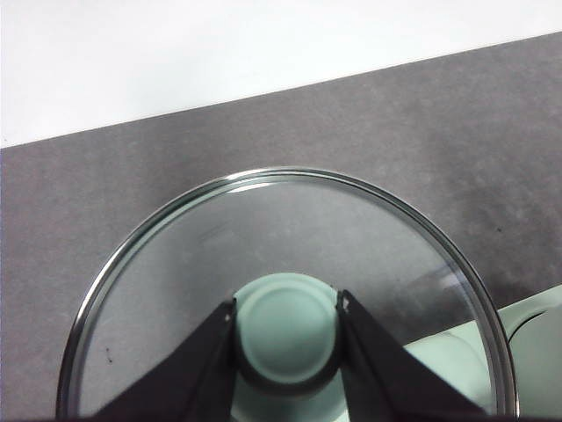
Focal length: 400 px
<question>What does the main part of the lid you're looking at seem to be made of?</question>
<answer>Clear glass</answer>
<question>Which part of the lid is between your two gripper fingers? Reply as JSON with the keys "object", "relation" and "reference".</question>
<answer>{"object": "green knob", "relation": "between", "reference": "gripper fingers"}</answer>
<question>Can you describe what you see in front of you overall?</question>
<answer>I see a large, round, clear lid with a green knob, and my dark gripper fingers are on either side of the knob. Behind it is a dark grey surface with a white area beyond. Part of a pale green object shows at the lower right.</answer>
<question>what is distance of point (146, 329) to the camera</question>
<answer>39.2 centimeters.</answer>
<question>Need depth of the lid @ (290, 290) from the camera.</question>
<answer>10.8 centimeters.</answer>
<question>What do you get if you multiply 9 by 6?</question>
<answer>Multiplying 9 by 6 gives 54.</answer>
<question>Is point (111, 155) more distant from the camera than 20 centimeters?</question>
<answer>Yes.</answer>
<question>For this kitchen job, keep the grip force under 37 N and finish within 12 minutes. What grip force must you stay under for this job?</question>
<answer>37 N</answer>
